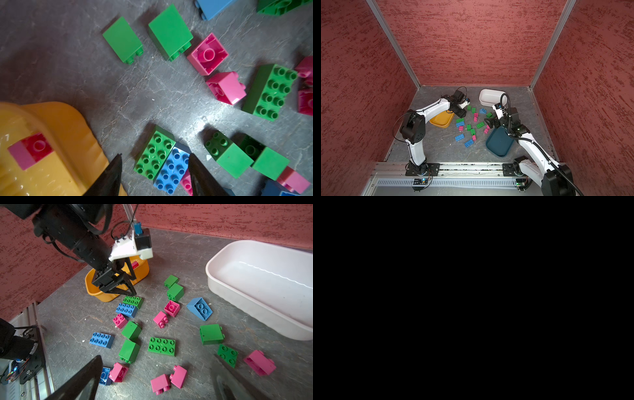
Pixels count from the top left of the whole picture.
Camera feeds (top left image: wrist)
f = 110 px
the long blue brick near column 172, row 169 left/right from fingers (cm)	right by 2.4
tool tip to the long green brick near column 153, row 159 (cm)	6.5
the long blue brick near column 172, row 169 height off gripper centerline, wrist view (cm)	down by 6.2
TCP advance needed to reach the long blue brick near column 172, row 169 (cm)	3.1
